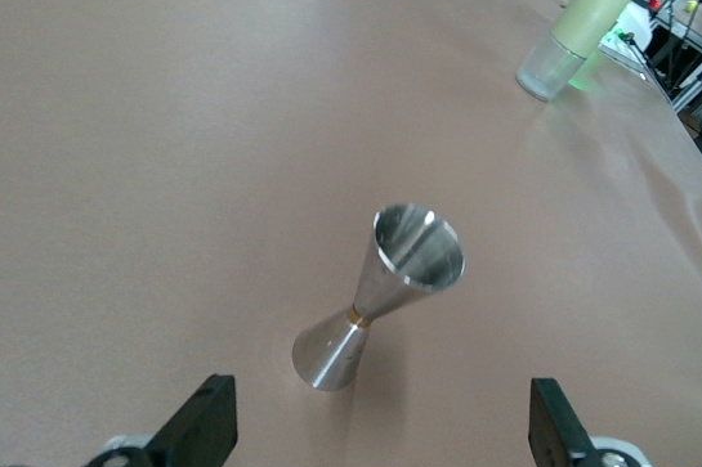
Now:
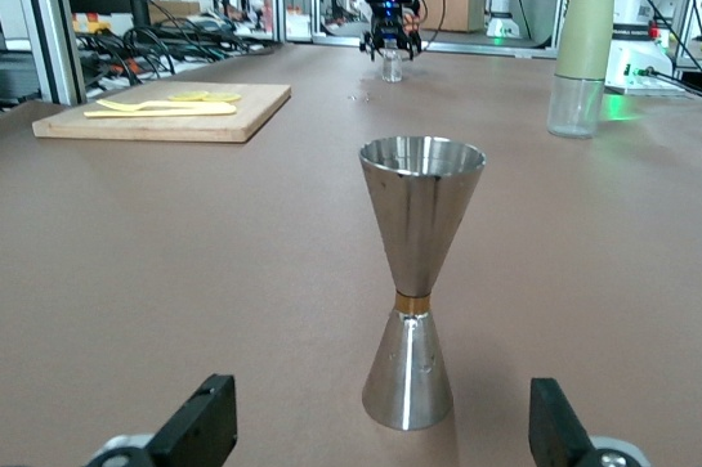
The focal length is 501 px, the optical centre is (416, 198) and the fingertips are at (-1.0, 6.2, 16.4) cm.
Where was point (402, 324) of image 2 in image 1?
[345, 327]
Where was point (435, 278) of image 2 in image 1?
[383, 314]
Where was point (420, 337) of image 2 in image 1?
[354, 342]
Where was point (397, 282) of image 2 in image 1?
[356, 306]
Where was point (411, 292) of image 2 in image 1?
[363, 314]
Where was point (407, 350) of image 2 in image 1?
[341, 343]
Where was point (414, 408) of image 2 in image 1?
[329, 378]
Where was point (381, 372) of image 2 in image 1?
[317, 350]
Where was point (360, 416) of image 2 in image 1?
[288, 368]
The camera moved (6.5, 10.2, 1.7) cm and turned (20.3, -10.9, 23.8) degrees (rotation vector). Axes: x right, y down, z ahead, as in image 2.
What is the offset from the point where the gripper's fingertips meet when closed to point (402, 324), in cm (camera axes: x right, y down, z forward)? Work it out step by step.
Match in image 1: (345, 327)
Lens distortion: small
With the camera's turn undone = (345, 327) rotated by (-20.3, 10.9, -23.8) degrees = (545, 542)
Disparity in y = 542 - 324 = 218 px
Pixels from centre = 542 - 198 = 344 px
Depth = (focal length * move down - pixels from centre * move ahead) / disparity = (501 * 10.2 - 344 * 1.7) / 218 = (5110.2 - 584.8) / 218 = 4525.4 / 218 = 20.8 cm
Right of the camera = (x - centre x) * depth / focal length = (402 - 416) * 20.8 / 501 = -0.6 cm
Down from the camera = (y - centre y) * depth / focal length = (324 - 198) * 20.8 / 501 = 5.2 cm
From the fingertips = (right, down, depth) - fingertips = (-0.6, 5.2, 20.8) - (-1.0, 6.2, 16.4) = (0.4, -1.0, 4.4) cm
Between the fingers? no
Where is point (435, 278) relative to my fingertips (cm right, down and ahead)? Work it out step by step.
Match in image 1: (383, 314)
Lens distortion: small
With the camera's turn undone = (383, 314) rotated by (-20.3, 10.9, -23.8) degrees = (580, 509)
Disparity in y = 509 - 278 = 231 px
Pixels from centre = 509 - 198 = 311 px
Depth = (focal length * move down - pixels from centre * move ahead) / disparity = (501 * 10.2 - 311 * 1.7) / 231 = (5110.2 - 528.7) / 231 = 4581.5 / 231 = 19.8 cm
Right of the camera = (x - centre x) * depth / focal length = (435 - 416) * 19.8 / 501 = 0.8 cm
Down from the camera = (y - centre y) * depth / focal length = (278 - 198) * 19.8 / 501 = 3.2 cm
From the fingertips = (right, down, depth) - fingertips = (0.8, 3.2, 19.8) - (-1.0, 6.2, 16.4) = (1.8, -3.0, 3.4) cm
Between the fingers? no
